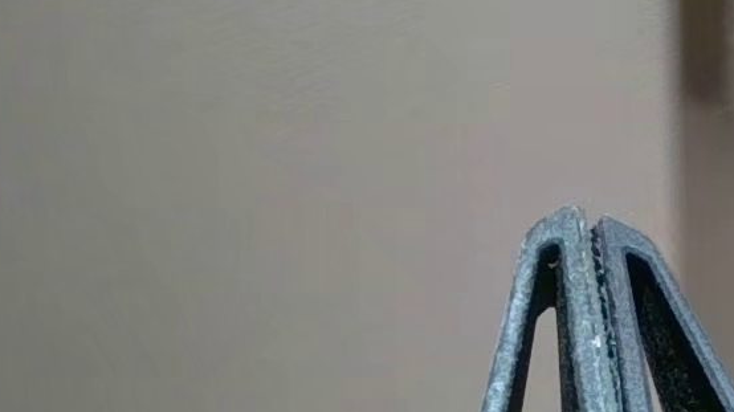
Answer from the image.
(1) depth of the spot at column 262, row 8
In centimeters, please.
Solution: ~26 centimeters
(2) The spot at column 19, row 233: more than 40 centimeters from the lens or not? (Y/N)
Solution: N
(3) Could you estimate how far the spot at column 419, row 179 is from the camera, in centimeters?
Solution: ~29 centimeters
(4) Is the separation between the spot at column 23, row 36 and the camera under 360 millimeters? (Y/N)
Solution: Y
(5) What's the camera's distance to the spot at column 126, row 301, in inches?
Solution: ~11 inches
